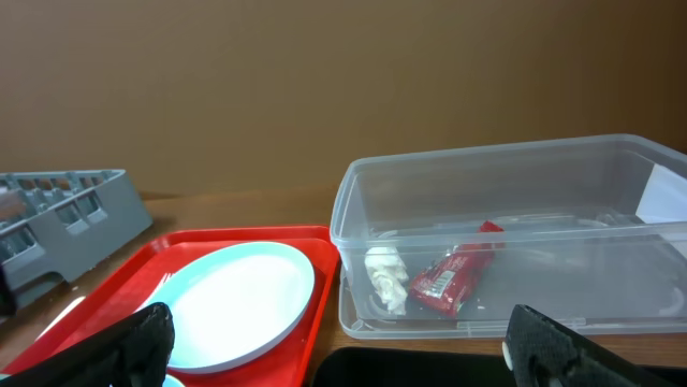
1. How far ahead of the fingertips, in the direction they point, is the red snack wrapper located at <442, 286> (centimetres)? Use a full sentence.
The approach-axis offset between the TCP and the red snack wrapper located at <442, 286> is 15.7 centimeters.
2. Test item: indicate whether the red snack wrapper located at <442, 286> is located left or right of the gripper. Use a full sentence.
To center on the red snack wrapper located at <442, 286>, the arm must translate right.
